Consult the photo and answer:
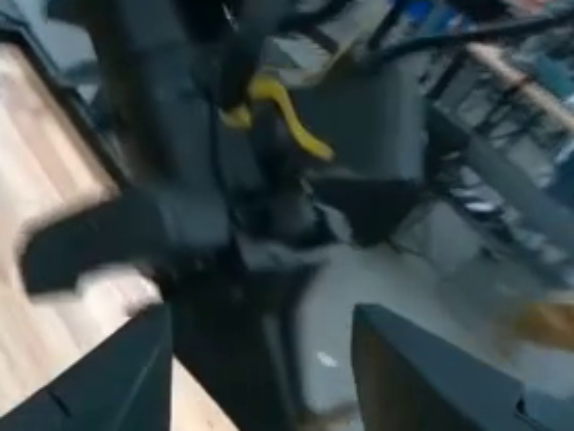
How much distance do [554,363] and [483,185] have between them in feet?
2.586

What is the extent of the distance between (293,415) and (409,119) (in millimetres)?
114

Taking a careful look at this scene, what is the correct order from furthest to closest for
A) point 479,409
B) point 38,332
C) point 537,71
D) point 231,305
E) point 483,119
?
point 483,119
point 537,71
point 38,332
point 231,305
point 479,409

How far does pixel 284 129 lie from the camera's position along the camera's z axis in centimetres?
24.2

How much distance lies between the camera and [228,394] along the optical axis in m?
0.248

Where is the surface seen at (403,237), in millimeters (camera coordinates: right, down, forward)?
(493, 94, 3015)

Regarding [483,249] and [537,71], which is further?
[483,249]

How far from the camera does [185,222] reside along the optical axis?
181mm

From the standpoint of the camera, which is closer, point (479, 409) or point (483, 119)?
point (479, 409)

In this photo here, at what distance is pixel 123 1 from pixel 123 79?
1.15 inches

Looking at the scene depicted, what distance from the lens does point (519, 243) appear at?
2.921 m

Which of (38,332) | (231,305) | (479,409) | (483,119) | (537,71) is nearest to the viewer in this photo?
(479,409)

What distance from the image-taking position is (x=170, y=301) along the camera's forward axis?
0.243 meters

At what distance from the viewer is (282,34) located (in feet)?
0.802

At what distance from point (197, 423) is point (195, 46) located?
0.319 metres

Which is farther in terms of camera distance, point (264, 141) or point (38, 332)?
point (38, 332)

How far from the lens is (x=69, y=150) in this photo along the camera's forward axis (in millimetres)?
647

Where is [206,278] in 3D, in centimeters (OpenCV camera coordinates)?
(-2.8, 2.2, 23.1)

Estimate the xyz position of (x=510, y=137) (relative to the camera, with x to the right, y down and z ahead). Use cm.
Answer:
(94.5, -33.3, 301.1)

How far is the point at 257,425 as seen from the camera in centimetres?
24.9

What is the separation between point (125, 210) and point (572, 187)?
280.4cm

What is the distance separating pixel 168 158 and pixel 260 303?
62 millimetres

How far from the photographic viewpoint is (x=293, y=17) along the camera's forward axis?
24.5 centimetres
